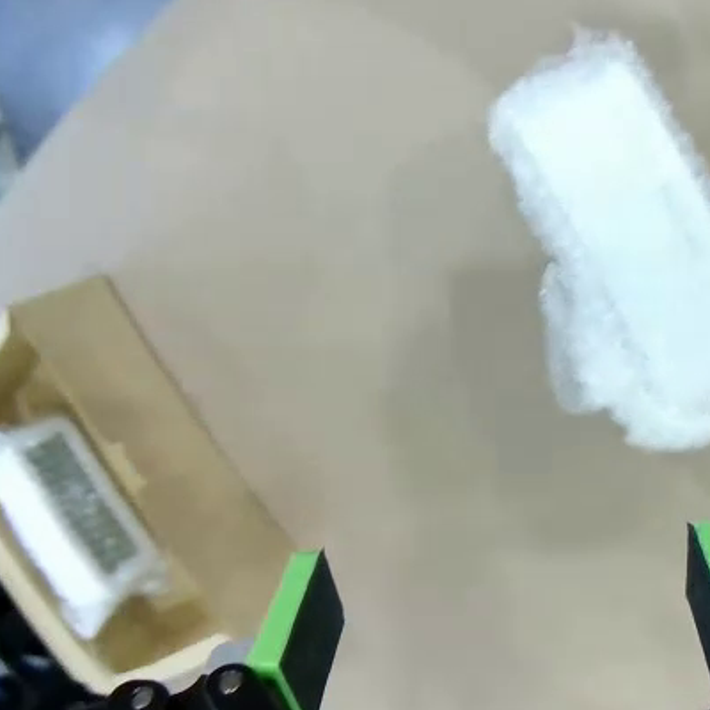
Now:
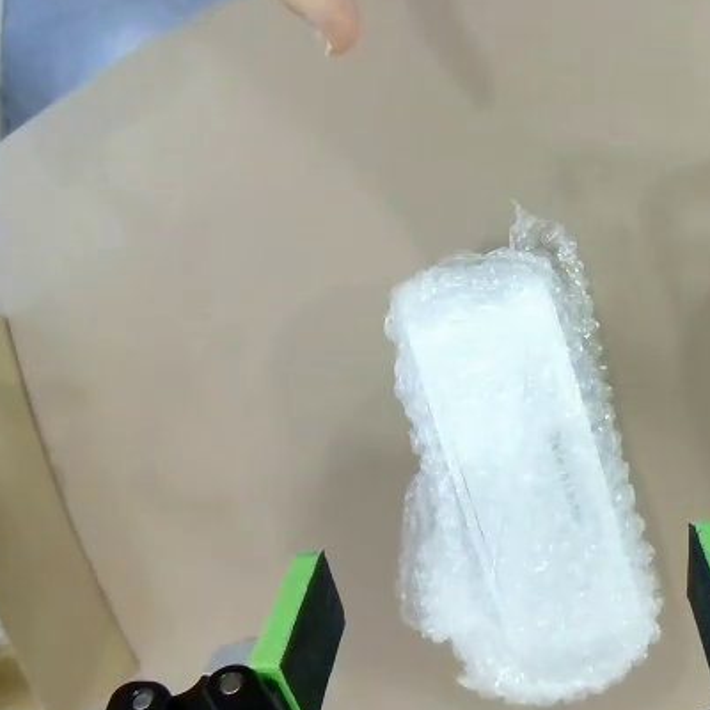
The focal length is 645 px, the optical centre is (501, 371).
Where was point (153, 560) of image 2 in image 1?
[304, 448]
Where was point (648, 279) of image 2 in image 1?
[700, 64]
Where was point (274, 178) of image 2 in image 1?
[341, 63]
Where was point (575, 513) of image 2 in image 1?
[697, 252]
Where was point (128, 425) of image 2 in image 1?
[254, 327]
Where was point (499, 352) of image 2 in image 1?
[598, 126]
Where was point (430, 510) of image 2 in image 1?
[569, 284]
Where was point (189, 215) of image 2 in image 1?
[268, 119]
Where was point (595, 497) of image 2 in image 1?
[709, 235]
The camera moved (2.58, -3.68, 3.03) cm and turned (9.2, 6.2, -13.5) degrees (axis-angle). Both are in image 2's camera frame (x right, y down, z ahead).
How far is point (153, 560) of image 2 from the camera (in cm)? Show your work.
Same point in image 1: (304, 448)
Lens distortion: too large to triangulate
Depth by eye ≈ 32.3 cm
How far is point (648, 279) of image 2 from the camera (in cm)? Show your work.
Same point in image 1: (700, 64)
Lens distortion: too large to triangulate
Depth by eye ≈ 26.3 cm
